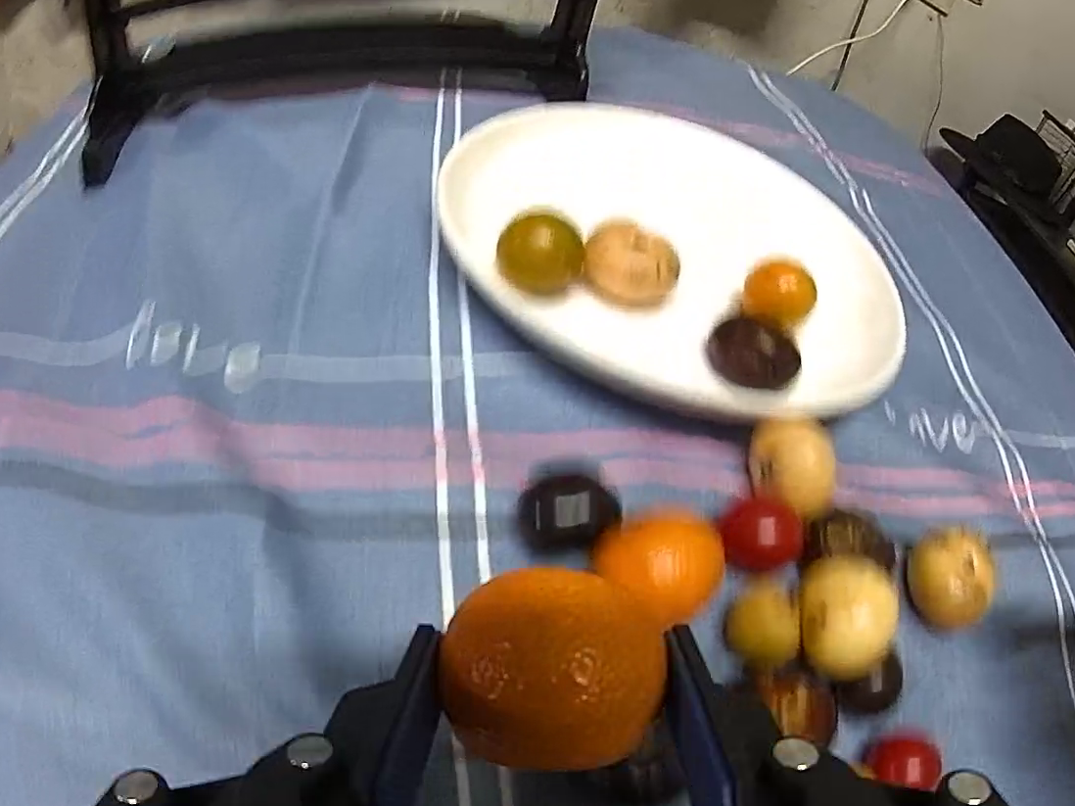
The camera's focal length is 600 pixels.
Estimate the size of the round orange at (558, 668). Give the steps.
Actual size ~ 4.2 cm
Edges: (439, 668), (665, 668)
Size in the image = 665 - 439 = 226 px
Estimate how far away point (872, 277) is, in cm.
30.3
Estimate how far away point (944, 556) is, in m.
0.21
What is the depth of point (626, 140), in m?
0.34
